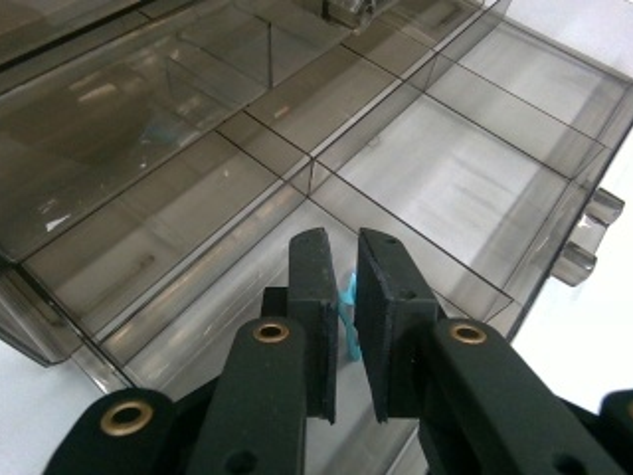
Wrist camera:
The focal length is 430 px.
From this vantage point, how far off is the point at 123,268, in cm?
11.9 cm.
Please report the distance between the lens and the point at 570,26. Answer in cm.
Somewhere near 21.2 cm.
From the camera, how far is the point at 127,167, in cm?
Its depth is about 8.7 cm.
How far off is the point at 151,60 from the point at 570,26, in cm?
Close to 21.7 cm.
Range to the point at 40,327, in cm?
About 9.5 cm from the camera.
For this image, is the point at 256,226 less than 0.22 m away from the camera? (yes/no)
yes
